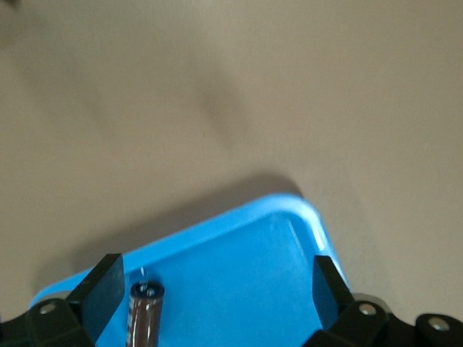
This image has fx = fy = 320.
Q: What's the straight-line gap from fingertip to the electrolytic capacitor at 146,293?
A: approx 14.2 cm
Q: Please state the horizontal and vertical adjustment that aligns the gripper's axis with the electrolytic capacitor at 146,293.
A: left 6.9 cm, down 6.9 cm
